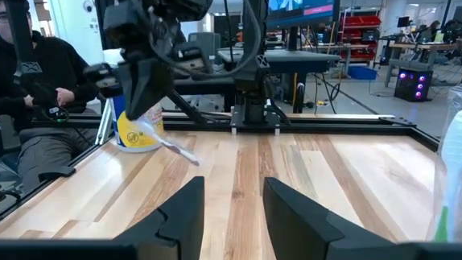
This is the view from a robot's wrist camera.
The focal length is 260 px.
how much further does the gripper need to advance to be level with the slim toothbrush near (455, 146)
1.6 in
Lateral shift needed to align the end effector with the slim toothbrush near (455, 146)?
Right by 5.1 in
